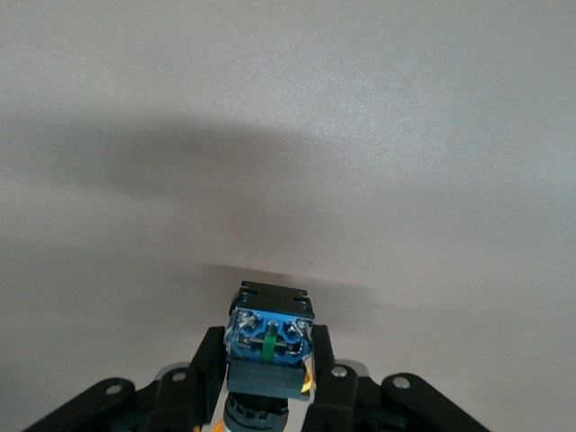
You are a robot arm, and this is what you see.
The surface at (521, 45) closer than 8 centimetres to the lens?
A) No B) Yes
A
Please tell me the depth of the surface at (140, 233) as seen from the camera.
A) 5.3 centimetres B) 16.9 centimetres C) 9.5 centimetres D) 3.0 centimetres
B
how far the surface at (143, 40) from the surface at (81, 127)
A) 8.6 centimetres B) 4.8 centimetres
B
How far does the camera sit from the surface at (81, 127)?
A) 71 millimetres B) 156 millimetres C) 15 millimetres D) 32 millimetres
B
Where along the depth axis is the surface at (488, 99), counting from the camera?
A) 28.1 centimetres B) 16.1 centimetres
B
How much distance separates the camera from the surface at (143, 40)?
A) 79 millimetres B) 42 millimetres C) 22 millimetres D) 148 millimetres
D
